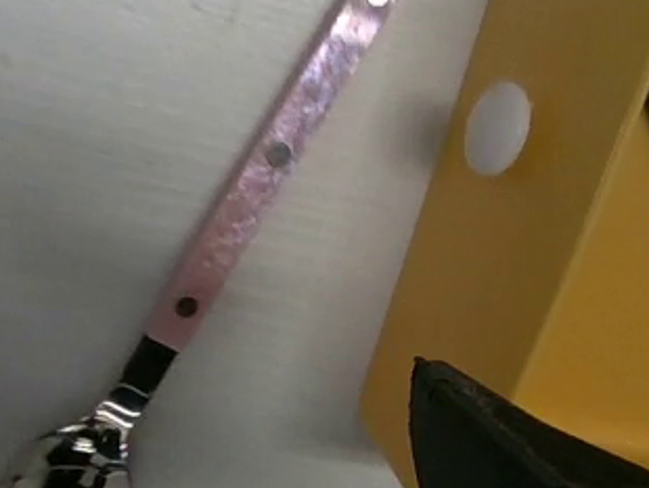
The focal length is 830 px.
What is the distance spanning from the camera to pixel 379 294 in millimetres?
238

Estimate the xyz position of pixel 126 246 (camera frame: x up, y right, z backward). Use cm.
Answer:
(-0.1, -5.3, -21.4)

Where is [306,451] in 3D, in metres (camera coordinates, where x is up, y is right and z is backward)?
(-0.062, -0.006, -0.246)

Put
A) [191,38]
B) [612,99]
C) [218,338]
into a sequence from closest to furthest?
[612,99]
[191,38]
[218,338]

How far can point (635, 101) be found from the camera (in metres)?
0.166

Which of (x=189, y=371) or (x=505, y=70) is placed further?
(x=189, y=371)

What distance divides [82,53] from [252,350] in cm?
9.3

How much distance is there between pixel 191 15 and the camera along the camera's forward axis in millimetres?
203

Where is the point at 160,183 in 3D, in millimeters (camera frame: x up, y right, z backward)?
(16, -43, -212)

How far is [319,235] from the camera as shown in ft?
0.748

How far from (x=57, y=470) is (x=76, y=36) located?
113mm

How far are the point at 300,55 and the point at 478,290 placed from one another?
0.242ft

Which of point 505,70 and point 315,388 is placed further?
point 315,388

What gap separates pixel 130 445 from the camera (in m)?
0.230

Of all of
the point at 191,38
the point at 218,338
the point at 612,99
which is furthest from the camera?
the point at 218,338

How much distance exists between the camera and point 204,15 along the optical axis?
0.204 metres

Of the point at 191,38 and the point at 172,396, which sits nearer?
the point at 191,38

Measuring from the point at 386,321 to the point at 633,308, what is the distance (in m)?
0.078

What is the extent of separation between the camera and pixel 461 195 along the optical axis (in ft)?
0.705

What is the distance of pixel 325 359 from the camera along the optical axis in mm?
239

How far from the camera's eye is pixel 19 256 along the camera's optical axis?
0.207 meters

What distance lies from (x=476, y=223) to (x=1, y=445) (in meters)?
0.141

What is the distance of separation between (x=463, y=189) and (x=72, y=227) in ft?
0.330
